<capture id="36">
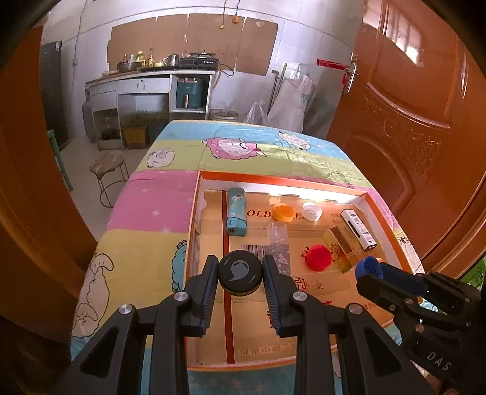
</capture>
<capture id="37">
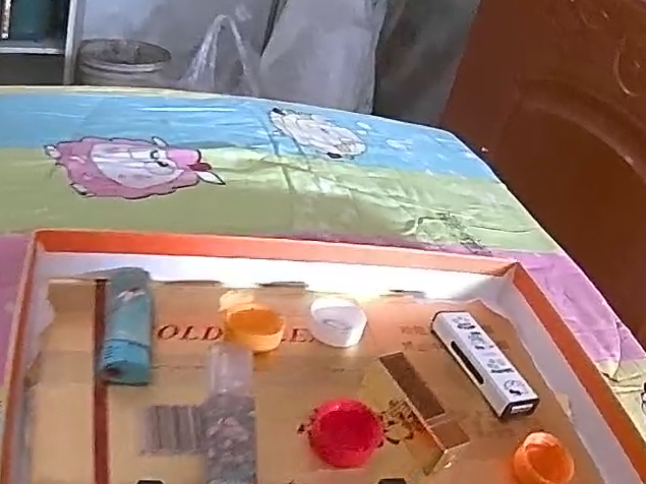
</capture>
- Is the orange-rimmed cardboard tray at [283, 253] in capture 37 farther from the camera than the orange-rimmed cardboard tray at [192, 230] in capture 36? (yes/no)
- Yes
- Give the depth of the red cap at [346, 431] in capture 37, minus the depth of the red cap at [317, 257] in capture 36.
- 7.7cm
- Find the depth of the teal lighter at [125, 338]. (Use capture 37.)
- 28.0cm
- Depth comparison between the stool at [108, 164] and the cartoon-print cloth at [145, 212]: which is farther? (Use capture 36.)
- The stool
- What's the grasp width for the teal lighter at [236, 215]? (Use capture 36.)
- 2.2cm
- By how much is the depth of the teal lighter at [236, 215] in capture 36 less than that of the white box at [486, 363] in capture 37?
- 11.0cm
